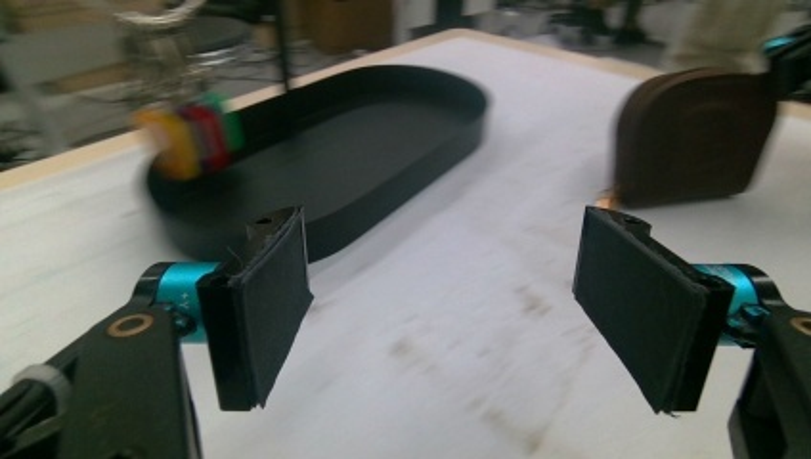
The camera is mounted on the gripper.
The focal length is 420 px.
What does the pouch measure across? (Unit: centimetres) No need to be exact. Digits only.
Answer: 10
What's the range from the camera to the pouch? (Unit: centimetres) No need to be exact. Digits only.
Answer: 27
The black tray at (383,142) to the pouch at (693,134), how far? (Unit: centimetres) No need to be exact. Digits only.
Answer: 22
